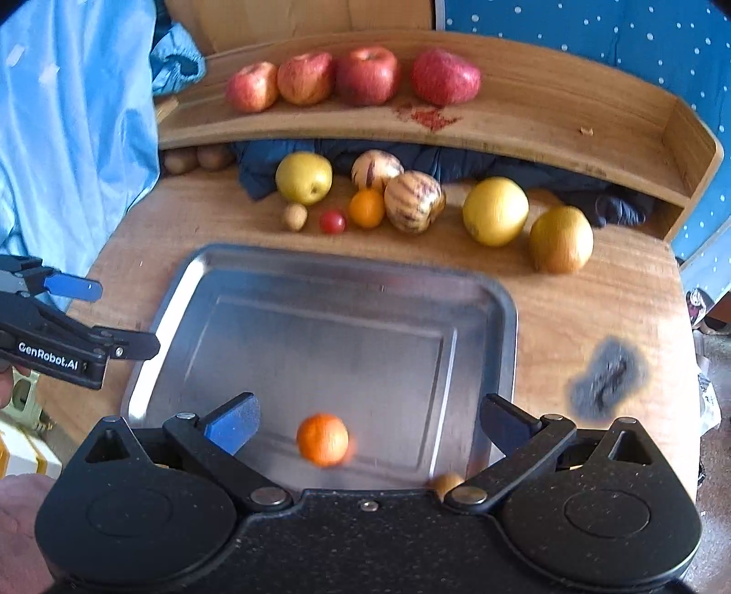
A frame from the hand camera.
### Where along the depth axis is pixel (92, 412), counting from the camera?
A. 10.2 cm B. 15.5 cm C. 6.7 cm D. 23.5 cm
D

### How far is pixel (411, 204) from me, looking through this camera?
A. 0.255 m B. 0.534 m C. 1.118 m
A

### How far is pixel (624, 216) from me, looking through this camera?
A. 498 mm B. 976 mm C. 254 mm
C

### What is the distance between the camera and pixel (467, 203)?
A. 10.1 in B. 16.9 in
A

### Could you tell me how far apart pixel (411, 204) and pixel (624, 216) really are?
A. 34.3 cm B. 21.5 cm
B

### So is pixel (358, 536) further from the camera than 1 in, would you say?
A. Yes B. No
A

